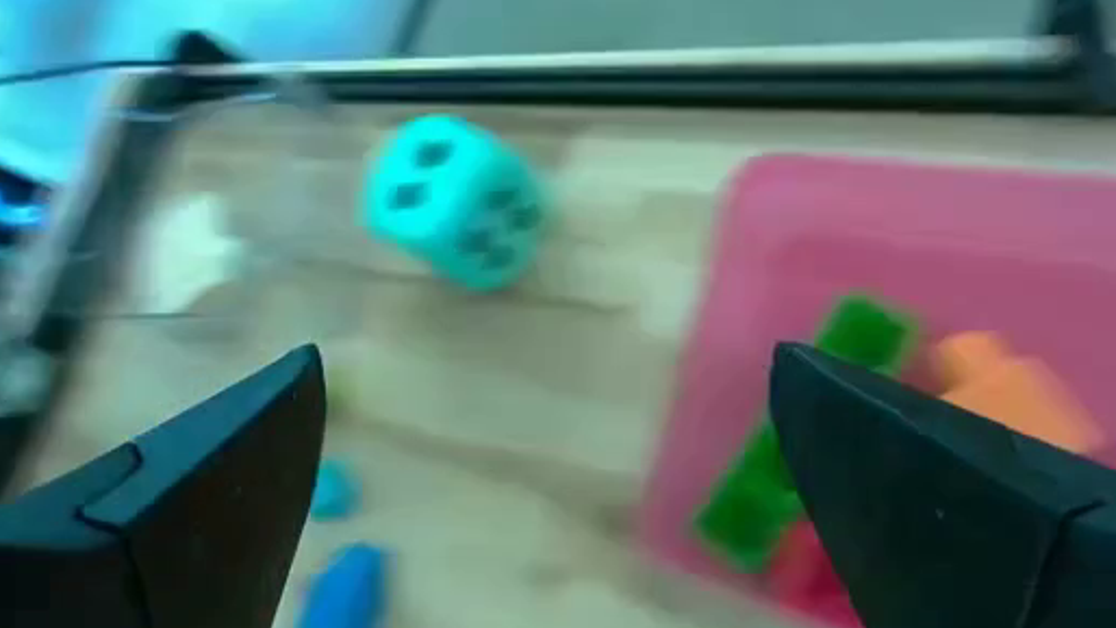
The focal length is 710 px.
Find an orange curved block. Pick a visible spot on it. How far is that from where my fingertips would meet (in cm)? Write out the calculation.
Where the fingertips would meet: at (566, 387), depth: about 10.9 cm
Orange curved block: at (1006, 387), depth: about 27.2 cm
Forward = object depth - fingertip depth = 27.2 - 10.9 = 16.3 cm
Right of the fingertips: about 18.7 cm
Down from the fingertips: about 2.9 cm
Straight-line distance = sqrt(forward^2 + right^2 + down^2) = sqrt(16.3^2 + 18.7^2 + 2.9^2) = 25.0 cm
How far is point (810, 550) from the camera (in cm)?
28.4
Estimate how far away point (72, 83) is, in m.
2.706
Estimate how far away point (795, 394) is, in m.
0.099
